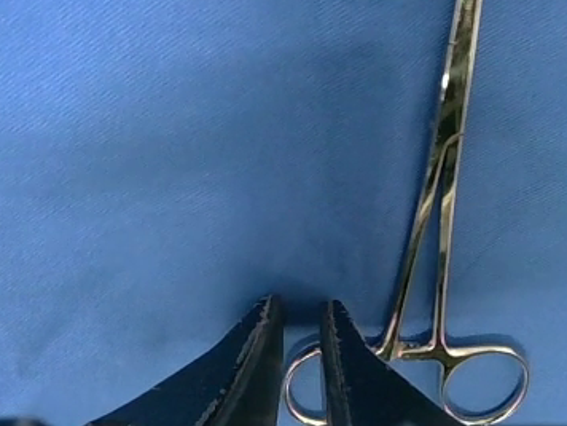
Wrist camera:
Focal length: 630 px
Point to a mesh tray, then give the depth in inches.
no mesh tray in this image
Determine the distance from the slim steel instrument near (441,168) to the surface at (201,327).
approximately 2.7 inches
